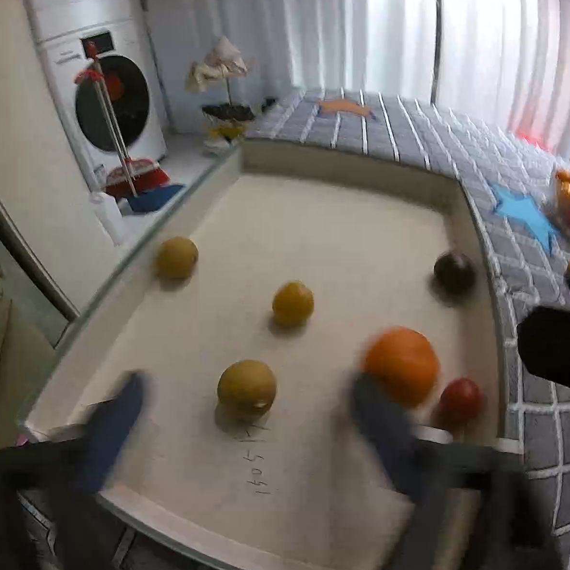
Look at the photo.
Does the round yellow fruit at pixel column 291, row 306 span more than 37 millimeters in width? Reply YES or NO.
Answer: NO
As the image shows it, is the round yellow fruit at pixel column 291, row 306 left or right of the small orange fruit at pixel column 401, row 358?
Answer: left
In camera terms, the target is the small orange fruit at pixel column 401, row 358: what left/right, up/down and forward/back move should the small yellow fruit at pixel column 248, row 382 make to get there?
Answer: right 60 millimeters; up 9 millimeters; back 10 millimeters
